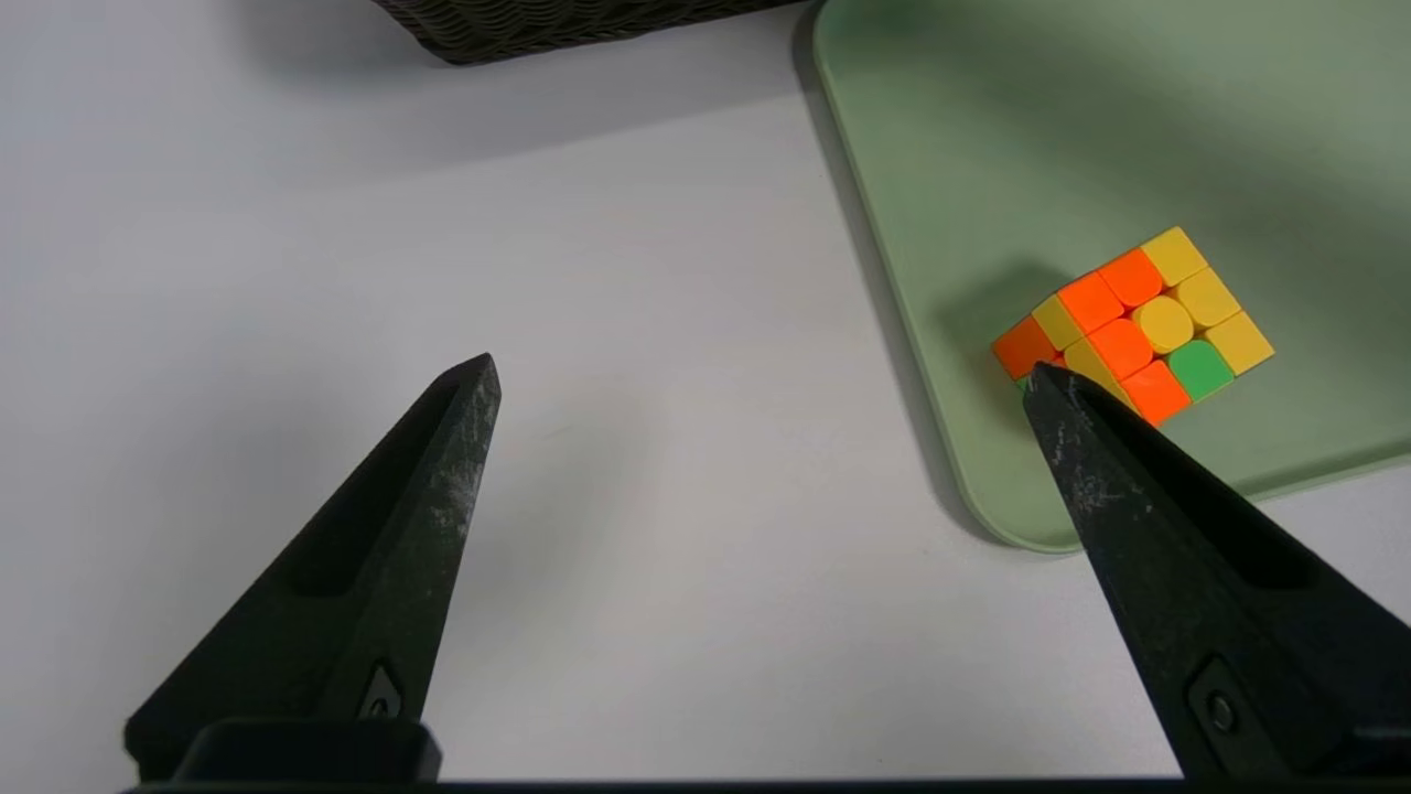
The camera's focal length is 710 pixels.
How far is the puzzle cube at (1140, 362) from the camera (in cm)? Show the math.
Actual span ≈ 5.4 cm
Edge pixels: (1085, 276), (1174, 414)
Apparent span = √((1174 − 1085)² + (414 − 276)²) = 164 px
Distance = focal length × actual span / apparent span = 710 × 5.4 / 164 = 23.4 cm
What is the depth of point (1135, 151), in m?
0.32
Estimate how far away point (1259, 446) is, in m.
0.28
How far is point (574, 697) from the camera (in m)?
0.26
